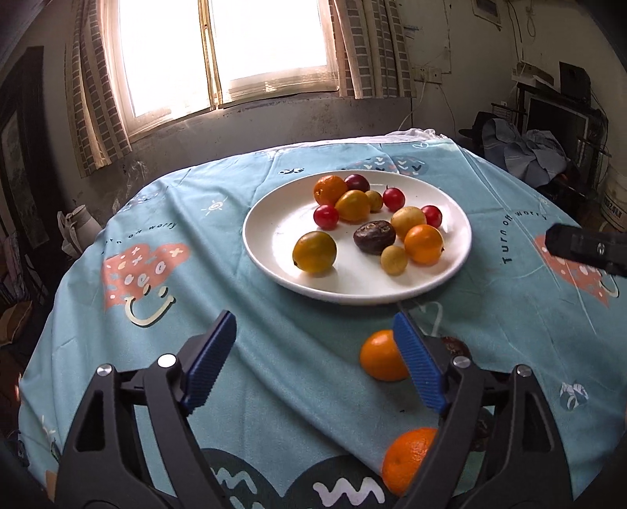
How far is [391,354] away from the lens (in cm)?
13.7

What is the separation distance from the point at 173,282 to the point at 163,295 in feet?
0.06

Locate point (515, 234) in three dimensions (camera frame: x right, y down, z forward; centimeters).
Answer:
(25.6, -1.7, 22.5)

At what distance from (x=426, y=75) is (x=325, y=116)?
595mm

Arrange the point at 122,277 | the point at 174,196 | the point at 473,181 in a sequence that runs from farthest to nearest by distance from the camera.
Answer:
the point at 174,196, the point at 473,181, the point at 122,277

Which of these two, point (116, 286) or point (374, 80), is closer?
point (116, 286)

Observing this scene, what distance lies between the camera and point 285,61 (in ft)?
2.68

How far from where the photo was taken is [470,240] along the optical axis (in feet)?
0.65

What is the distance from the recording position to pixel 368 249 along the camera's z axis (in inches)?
9.35

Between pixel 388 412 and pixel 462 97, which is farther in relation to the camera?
pixel 462 97

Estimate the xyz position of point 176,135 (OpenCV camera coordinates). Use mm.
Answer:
(-632, -521, 892)

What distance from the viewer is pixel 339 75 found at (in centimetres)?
79.3

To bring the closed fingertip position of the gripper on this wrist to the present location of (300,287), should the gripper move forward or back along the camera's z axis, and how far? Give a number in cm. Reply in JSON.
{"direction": "forward", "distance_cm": 4.8}

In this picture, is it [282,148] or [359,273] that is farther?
[282,148]

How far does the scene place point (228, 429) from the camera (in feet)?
0.41

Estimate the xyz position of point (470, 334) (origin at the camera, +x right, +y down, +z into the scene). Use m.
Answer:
(0.125, 0.069, 0.154)

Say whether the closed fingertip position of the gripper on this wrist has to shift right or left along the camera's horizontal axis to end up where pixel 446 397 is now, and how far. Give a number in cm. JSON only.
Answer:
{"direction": "right", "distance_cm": 4.3}

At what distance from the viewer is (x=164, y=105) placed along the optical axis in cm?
79.8

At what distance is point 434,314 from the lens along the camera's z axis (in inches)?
6.92

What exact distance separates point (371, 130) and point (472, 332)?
3.619ft

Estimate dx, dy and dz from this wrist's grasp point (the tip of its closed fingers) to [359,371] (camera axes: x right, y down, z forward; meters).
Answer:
(0.033, 0.053, 0.023)

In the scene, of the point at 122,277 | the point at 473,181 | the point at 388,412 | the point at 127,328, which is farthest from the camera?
the point at 473,181

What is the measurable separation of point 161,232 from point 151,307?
0.15m

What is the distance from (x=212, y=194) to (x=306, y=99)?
2.563 ft

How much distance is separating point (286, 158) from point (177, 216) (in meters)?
0.30

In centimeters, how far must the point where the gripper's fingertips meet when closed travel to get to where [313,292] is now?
4.3

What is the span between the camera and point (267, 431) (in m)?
0.12
